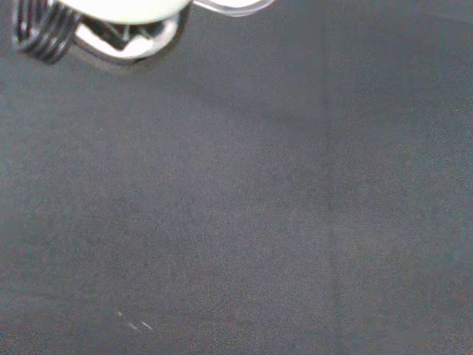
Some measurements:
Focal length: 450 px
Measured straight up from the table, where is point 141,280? Point 141,280 is 0 mm above the table.
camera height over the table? The lens's height over the table is 221 mm.
